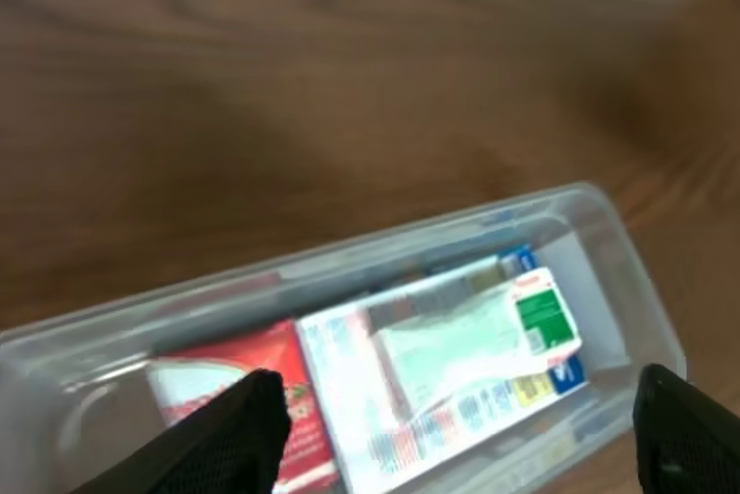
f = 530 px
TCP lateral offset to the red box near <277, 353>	Left: 86 mm
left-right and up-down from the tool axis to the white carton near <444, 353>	Left: 1 mm; down: 125 mm
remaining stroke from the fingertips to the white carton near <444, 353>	152 mm
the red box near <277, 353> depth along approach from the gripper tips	137 mm
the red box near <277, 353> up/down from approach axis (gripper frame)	Down: 112 mm
